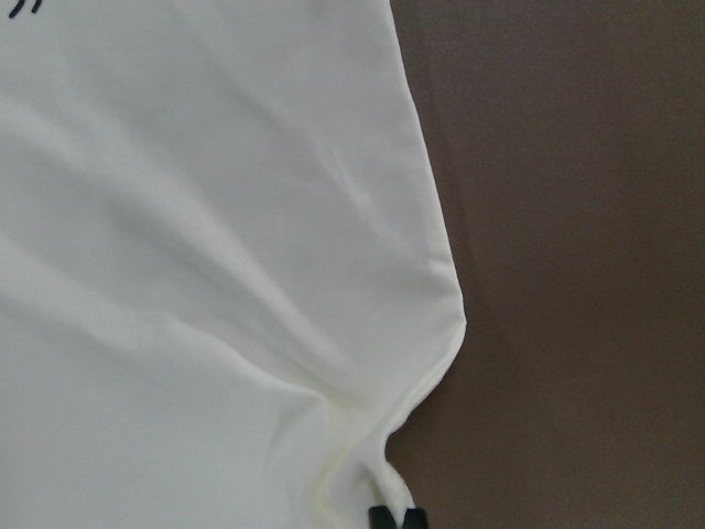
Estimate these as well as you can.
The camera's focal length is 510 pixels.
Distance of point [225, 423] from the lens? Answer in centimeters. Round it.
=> 21 cm
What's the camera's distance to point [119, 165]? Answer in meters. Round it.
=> 0.21 m
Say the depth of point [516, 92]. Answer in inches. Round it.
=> 8 in
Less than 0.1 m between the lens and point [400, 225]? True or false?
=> false
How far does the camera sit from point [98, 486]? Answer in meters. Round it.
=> 0.22 m
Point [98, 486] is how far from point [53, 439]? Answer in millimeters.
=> 28 mm
